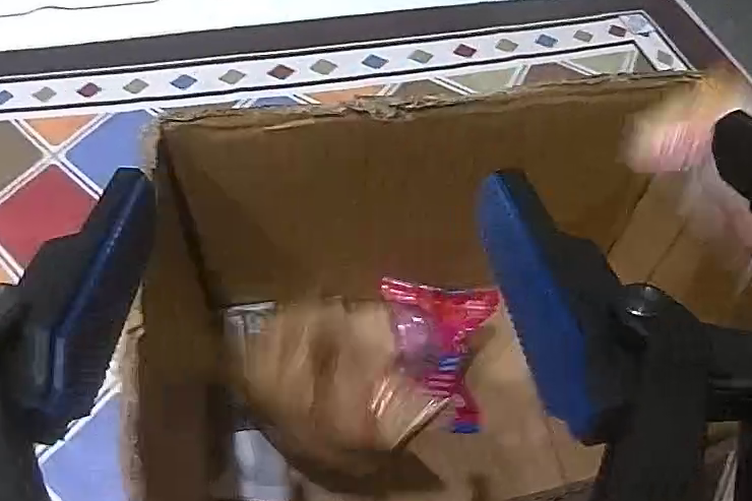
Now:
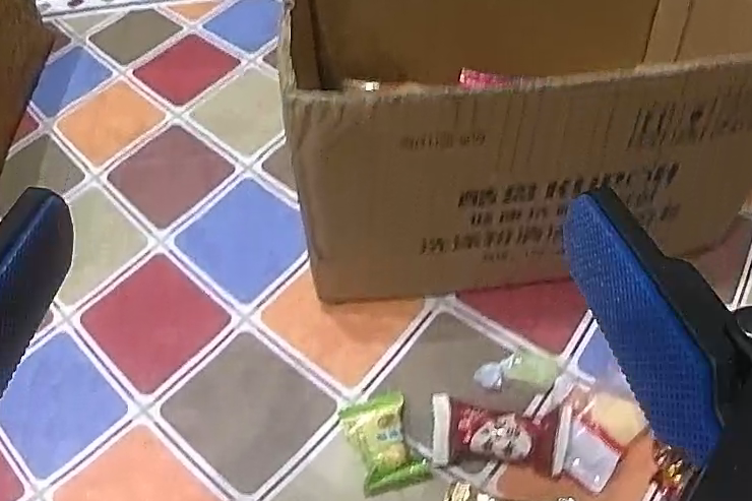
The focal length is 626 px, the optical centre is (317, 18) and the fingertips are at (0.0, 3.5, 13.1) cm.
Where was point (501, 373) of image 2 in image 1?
out of view
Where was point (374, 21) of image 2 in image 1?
[270, 233]
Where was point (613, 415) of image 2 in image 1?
out of view
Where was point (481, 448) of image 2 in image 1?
out of view
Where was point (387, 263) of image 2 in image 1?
out of view
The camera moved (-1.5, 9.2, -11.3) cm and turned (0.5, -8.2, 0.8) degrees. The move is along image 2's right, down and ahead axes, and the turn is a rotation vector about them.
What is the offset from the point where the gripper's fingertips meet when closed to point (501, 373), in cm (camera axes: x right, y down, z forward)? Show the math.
Same point in image 1: out of view, so can't triangulate
Depth by eye ≈ 25.8 cm
Right of the camera ≈ 8.9 cm
Down from the camera ≈ 17.2 cm
Offset = (right, down, depth) - fingertips = (8.9, 17.2, 25.8) - (0.0, 3.5, 13.1) = (8.9, 13.7, 12.7) cm
Between the fingers? no
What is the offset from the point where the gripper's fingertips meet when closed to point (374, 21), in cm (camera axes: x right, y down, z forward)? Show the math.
Same point in image 1: (270, 233)
Lens distortion: small
With the camera's turn undone = (270, 233) rotated by (-0.5, 8.2, -0.8) degrees = (363, 239)
Parallax in y = 239 - 21 = 218 px
Pixels from centre = 239 - 18 = 221 px
Depth = (focal length × move down - pixels from centre × move ahead) / parallax = (626 × 9.2 - 221 × (-11.3)) / 218 = (5759.2 - (-2497.3)) / 218 = 8256.5 / 218 = 37.9 cm
Right of the camera = (x - centre x) × depth / focal length = (374 - 317) × 37.9 / 626 = 3.5 cm
Down from the camera = (y - centre y) × depth / focal length = (21 - 18) × 37.9 / 626 = 0.2 cm
Offset = (right, down, depth) - fingertips = (3.5, 0.2, 37.9) - (0.0, 3.5, 13.1) = (3.5, -3.3, 24.8) cm
Between the fingers? no
